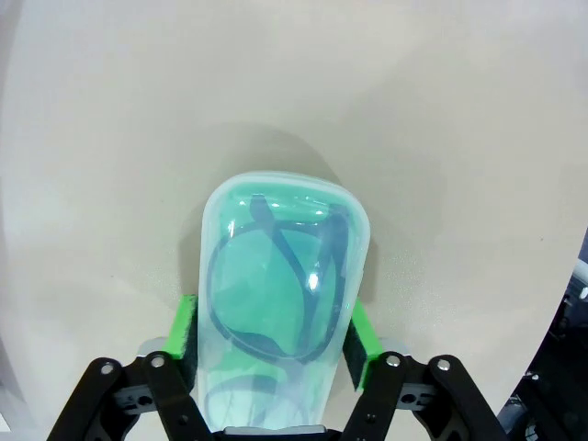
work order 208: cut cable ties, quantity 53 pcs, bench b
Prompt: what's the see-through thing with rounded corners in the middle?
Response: it's a translucent case with a pair of glasses visible inside.

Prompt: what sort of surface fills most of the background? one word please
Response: table

Prompt: depth from camera for the spot at (163, 199)
Answer in inches. No need to be exact.
Response: 5 inches

Prompt: Could you estimate how far the mint green case located at (280, 277) is from the camera in inches? No need to be exact.
Response: 4 inches

Prompt: what's the real distance the spot at (120, 294) to the spot at (163, 199)
Answer in inches. No need to be exact.
Response: 2 inches

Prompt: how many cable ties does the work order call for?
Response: it calls for 53 pcs.

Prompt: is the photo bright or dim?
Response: bright and evenly lit

